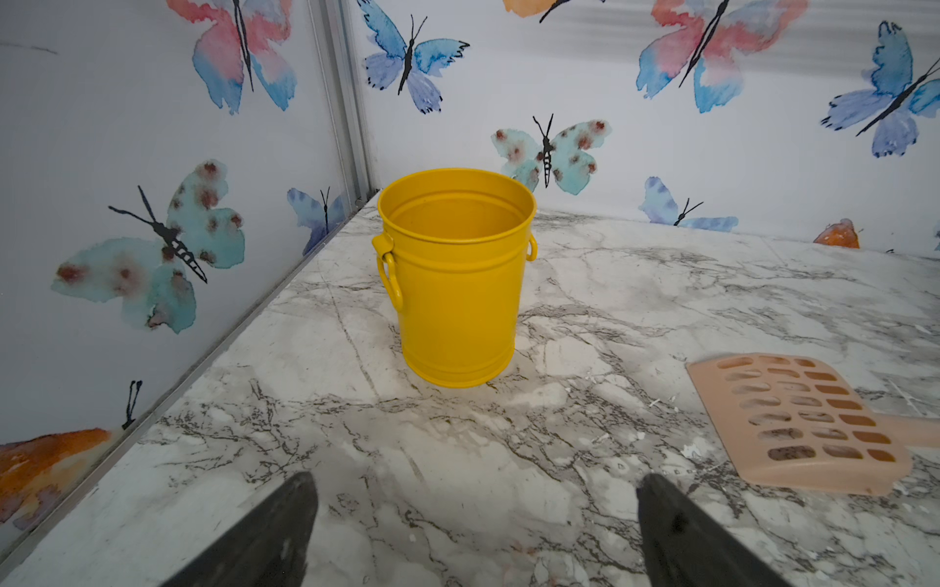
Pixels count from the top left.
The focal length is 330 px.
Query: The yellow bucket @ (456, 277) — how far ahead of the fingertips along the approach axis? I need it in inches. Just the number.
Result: 4.1
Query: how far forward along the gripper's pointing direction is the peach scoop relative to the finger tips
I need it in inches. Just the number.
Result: 3.3
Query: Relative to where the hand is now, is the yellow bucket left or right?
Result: left
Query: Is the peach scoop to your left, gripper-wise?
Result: No
